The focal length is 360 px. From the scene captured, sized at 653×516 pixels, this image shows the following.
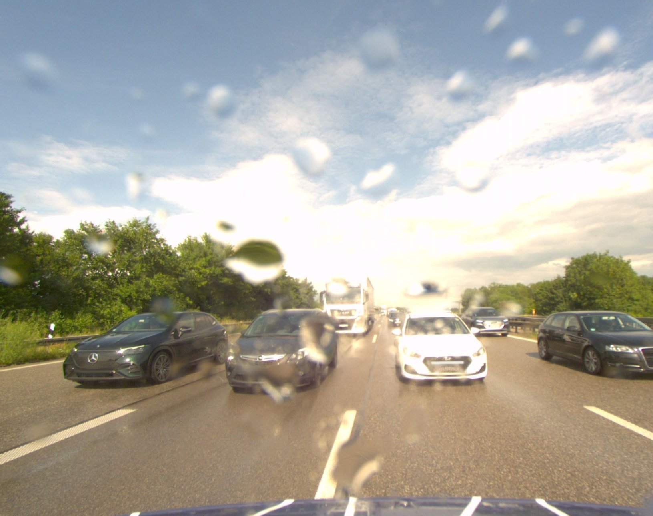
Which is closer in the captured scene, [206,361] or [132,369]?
[132,369]

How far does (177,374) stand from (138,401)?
158 centimetres

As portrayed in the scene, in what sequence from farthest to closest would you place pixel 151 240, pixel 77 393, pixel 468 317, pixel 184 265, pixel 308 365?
pixel 184 265, pixel 151 240, pixel 468 317, pixel 77 393, pixel 308 365

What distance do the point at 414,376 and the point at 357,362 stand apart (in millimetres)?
4375

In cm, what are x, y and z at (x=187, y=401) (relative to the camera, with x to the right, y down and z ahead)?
(-266, 278, 689)

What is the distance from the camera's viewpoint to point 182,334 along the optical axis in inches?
363

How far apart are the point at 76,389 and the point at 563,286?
74941mm

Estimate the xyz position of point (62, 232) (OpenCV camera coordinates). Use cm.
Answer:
(-1831, -149, 2762)

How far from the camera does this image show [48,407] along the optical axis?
696cm

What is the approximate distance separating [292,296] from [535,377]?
66358 millimetres

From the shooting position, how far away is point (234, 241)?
4074 cm

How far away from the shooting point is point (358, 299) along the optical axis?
22.4 meters

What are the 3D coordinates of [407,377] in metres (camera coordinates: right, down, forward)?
(1.70, 2.49, 7.19)

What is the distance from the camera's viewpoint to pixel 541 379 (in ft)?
25.0

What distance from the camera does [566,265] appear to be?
215 ft

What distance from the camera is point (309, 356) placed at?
7036 millimetres

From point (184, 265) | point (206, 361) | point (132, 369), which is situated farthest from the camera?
point (184, 265)

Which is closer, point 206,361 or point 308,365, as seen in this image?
point 308,365

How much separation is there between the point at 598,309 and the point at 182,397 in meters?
67.3

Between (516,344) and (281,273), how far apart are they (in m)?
45.2

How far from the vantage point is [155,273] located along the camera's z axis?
3009 cm

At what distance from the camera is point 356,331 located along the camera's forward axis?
71.7 ft
